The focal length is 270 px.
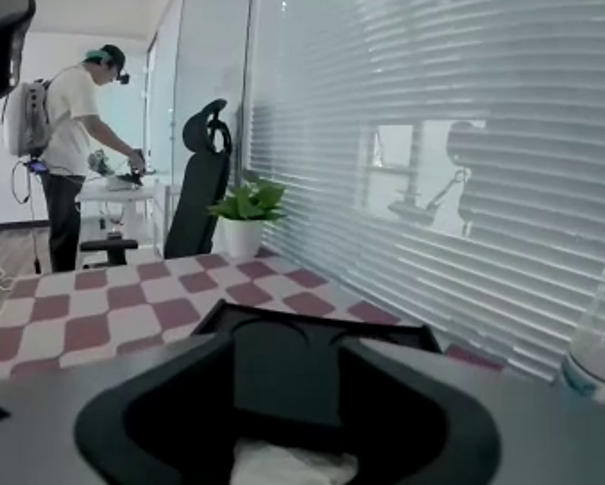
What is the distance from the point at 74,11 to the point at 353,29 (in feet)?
13.025

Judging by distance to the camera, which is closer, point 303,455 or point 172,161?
point 303,455

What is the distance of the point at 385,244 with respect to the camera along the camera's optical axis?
1.702 ft

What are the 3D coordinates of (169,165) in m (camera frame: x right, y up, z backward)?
(-0.993, 0.558, -1.816)

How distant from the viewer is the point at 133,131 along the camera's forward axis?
10.034 ft

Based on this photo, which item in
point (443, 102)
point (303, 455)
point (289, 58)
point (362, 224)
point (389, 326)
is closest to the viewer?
point (303, 455)

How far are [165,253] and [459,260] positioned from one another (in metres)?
1.043

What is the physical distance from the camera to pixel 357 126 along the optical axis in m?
0.521

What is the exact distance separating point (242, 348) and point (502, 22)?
548 millimetres

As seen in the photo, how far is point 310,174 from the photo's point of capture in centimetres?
66.0

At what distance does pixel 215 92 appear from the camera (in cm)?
101.7

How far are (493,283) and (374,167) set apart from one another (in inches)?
11.68

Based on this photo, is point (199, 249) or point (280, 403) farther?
point (199, 249)

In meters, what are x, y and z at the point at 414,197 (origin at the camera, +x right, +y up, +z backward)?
(0.199, 0.077, -0.456)

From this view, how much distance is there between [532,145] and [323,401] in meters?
0.399

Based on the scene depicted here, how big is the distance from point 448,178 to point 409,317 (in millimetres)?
267

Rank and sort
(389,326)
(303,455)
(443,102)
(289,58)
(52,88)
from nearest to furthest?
(303,455) → (389,326) → (443,102) → (289,58) → (52,88)

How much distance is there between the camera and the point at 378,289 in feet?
1.790

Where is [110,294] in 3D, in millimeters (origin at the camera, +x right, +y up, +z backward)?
(-347, -103, -428)

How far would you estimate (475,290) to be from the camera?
1.285 ft

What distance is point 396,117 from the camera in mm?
448

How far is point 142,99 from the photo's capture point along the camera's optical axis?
298.2 cm

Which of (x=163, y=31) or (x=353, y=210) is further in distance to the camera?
(x=163, y=31)
